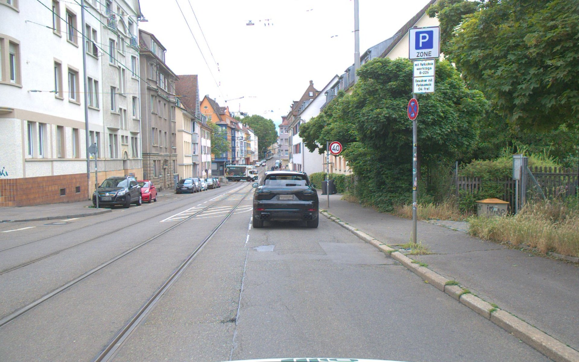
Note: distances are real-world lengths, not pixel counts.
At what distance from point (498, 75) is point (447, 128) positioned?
8176 millimetres

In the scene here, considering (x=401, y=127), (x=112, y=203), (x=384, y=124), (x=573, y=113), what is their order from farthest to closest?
(x=112, y=203) → (x=384, y=124) → (x=401, y=127) → (x=573, y=113)

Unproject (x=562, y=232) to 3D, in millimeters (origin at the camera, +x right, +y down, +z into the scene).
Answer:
(4527, 873, 8208)

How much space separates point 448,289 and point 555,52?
3.26 m

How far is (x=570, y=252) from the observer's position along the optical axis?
784 cm

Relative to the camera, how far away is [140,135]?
145 feet

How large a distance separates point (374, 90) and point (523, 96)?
9.13 meters

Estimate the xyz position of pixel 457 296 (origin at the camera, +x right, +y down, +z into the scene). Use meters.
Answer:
(2.17, 1.50, 6.48)

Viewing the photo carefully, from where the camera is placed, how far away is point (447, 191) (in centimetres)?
1686

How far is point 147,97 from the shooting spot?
49.2 m

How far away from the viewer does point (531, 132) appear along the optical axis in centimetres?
733

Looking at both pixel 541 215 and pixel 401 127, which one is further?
pixel 401 127

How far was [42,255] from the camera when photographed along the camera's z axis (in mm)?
9853

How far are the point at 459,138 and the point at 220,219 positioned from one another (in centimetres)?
874

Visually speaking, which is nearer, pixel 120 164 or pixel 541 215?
pixel 541 215

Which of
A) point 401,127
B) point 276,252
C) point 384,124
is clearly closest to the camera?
point 276,252

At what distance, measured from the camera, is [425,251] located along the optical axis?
9.23 meters

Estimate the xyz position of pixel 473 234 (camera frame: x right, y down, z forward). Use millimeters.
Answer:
(4081, 1223, 11111)

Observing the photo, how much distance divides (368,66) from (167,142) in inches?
1849

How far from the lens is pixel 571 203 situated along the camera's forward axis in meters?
10.4

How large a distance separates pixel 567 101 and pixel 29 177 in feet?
77.2

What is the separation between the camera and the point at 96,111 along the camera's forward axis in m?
32.8

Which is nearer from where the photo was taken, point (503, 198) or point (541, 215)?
point (541, 215)
